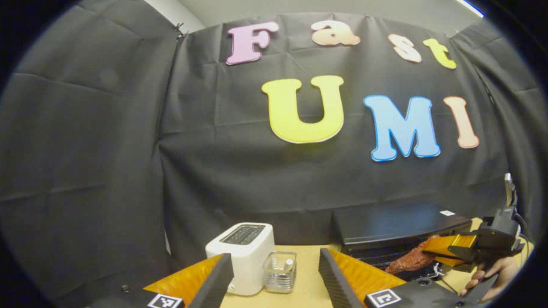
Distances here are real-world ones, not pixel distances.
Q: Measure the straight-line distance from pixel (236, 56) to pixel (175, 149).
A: 25.2 inches.
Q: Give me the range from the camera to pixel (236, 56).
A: 35.5 inches.
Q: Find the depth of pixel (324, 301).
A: 12.8 inches.
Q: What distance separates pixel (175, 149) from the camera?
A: 30.3 inches.
